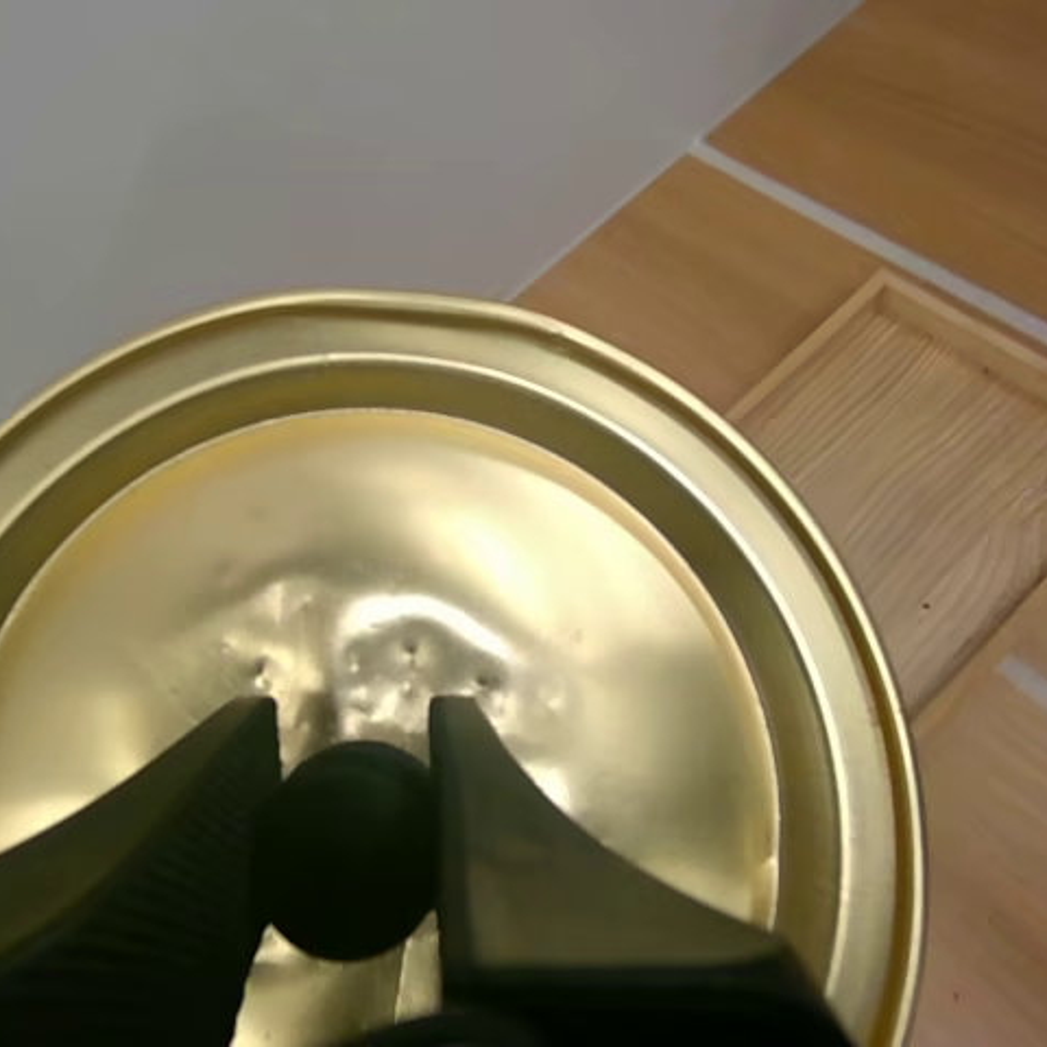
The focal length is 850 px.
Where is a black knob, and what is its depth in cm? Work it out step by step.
Pixel: (347, 838)
Opposite edges: (344, 744), (344, 960)
Span in the image = 960 - 744 = 216 px
Physical span ~ 2.8 cm
Depth = focal length * physical span / span in the image = 850 * 2.8 / 216 = 11.0 cm
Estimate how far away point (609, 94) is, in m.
0.44
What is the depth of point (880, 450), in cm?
41.0
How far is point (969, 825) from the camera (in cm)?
34.1
